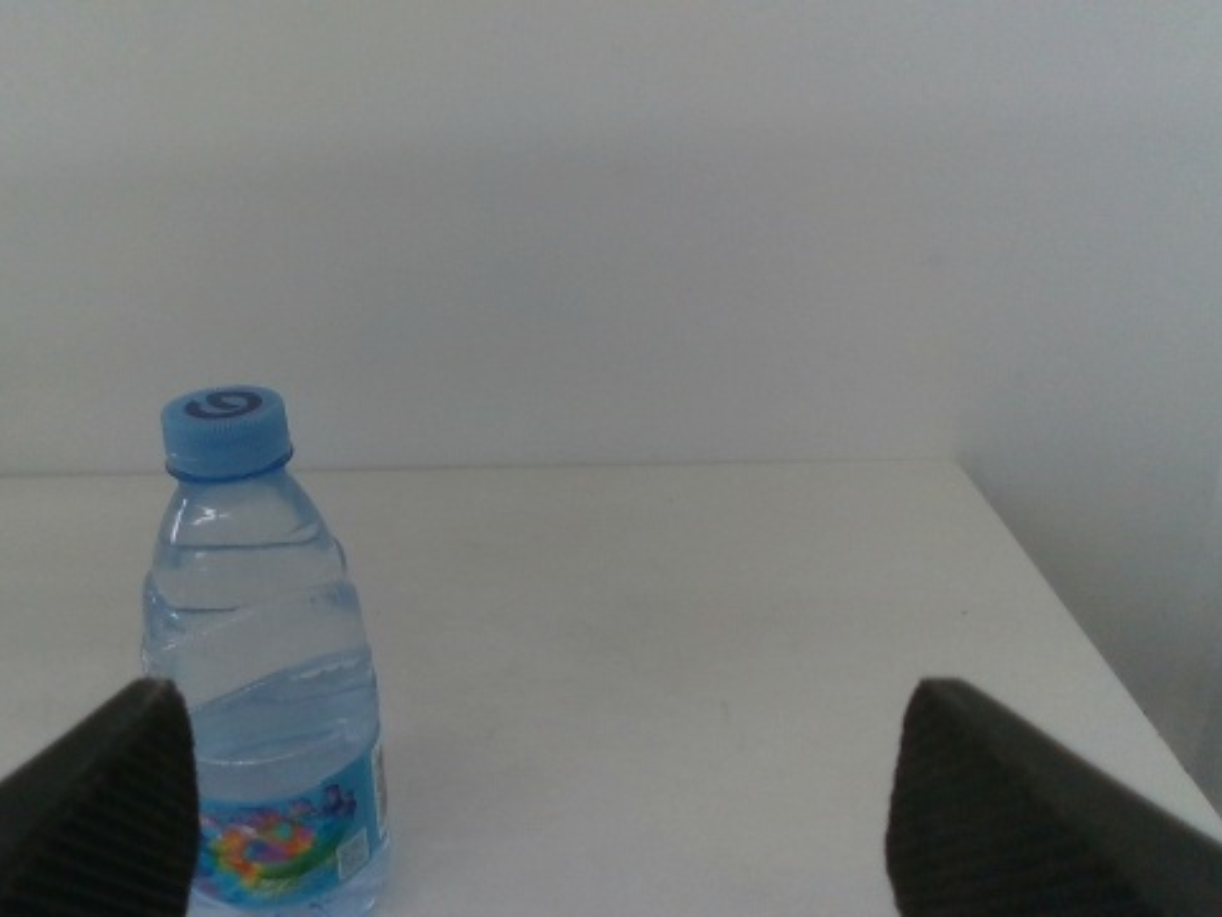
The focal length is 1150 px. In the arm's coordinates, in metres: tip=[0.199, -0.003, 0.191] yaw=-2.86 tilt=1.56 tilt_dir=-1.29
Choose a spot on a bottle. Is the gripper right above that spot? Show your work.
Bottle: pixel (255, 627)
Spot straight below the gripper: below the image
Error right in the image ≈ -0.071 m
Error up in the image ≈ 0.172 m
Image right, in the arm's axes = (cos(yaw), sin(yaw)) = (cos(-2.86), sin(-2.86)) = (-0.961, -0.278)
Image up, in the arm's axes = (-sin(yaw), cos(yaw)) = (0.278, -0.961)
Move = error right * image right + error up * image up = -0.071 * (-0.961, -0.278) + 0.172 * (0.278, -0.961) = (0.116, -0.146) m
Goal = tip + move = (0.199, -0.003) + (0.116, -0.146) = (0.315, -0.149) m
Length of the move = sqrt(0.116^2 + (-0.146)^2) = 0.186 m
Lined up (within 0.02 m)? 0.186 >= 0.02, so no
